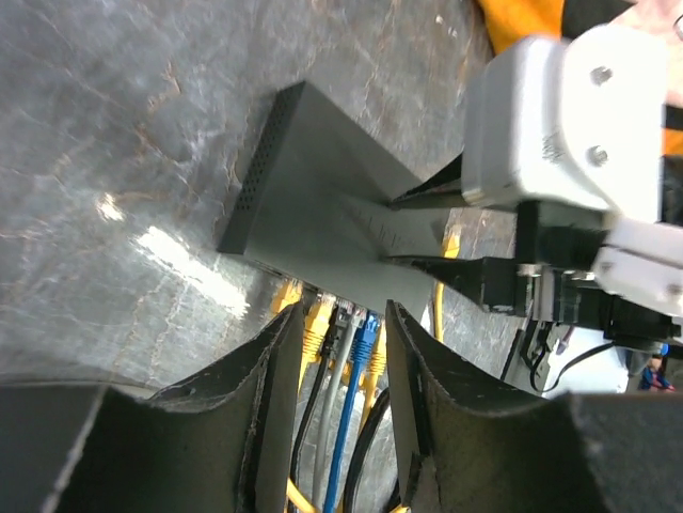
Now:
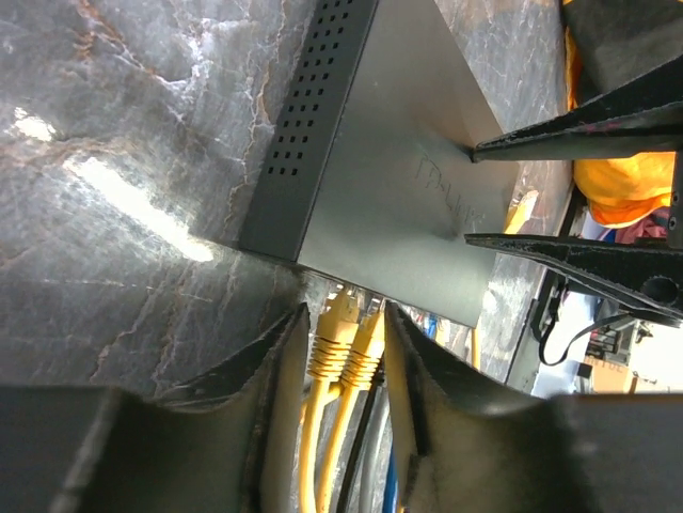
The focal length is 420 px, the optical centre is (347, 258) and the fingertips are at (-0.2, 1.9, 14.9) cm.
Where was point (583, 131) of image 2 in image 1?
[434, 192]
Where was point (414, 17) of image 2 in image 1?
[323, 119]
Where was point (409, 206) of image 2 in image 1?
[330, 230]
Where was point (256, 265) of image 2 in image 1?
[231, 262]
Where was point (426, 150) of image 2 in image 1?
[344, 200]
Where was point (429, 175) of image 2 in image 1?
[348, 213]
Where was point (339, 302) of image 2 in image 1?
[285, 290]
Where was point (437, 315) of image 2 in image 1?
[370, 310]
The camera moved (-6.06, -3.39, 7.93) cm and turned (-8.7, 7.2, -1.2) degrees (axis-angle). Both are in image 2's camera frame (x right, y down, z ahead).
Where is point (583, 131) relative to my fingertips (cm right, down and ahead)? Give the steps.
Same point in image 1: (434, 192)
Lens distortion: small
With the camera's turn undone = (434, 192) rotated by (8.7, -7.2, 1.2) degrees = (384, 128)
Parallax in x = 384 − 583 = -199 px
Pixels from centre = 384 − 347 = 37 px
Depth = (focal length × move right − pixels from centre × move ahead) / parallax = (420 × (-6.06) − 37 × 7.93) / (-199) = (-2545.2 − 293.41) / (-199) = -2838.61 / (-199) = 14.3 cm
Right of the camera = (x − centre x) × depth / focal length = (583 − 347) × 14.3 / 420 = 8.0 cm
Down from the camera = (y − centre y) × depth / focal length = (131 − 258) × 14.3 / 420 = -4.3 cm
From the fingertips = (right, down, depth) − fingertips = (8.0, -4.3, 14.3) − (-0.2, 1.9, 14.9) = (8.2, -6.2, -0.6) cm
Would the fingertips close on that exact spot? no
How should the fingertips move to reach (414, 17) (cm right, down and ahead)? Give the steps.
Same point in image 1: (323, 119)
Lens distortion: small
With the camera's turn undone = (323, 119) rotated by (8.7, -7.2, 1.2) degrees = (270, 40)
Parallax in x = 270 − 414 = -144 px
Pixels from centre = 270 − 347 = -77 px
Depth = (focal length × move right − pixels from centre × move ahead) / parallax = (420 × (-6.06) − (-77) × 7.93) / (-144) = (-2545.2 − (-610.61)) / (-144) = -1934.59 / (-144) = 13.4 cm
Right of the camera = (x − centre x) × depth / focal length = (414 − 347) × 13.4 / 420 = 2.1 cm
Down from the camera = (y − centre y) × depth / focal length = (17 − 258) × 13.4 / 420 = -7.7 cm
From the fingertips = (right, down, depth) − fingertips = (2.1, -7.7, 13.4) − (-0.2, 1.9, 14.9) = (2.3, -9.6, -1.5) cm
Would the fingertips close on that exact spot? no
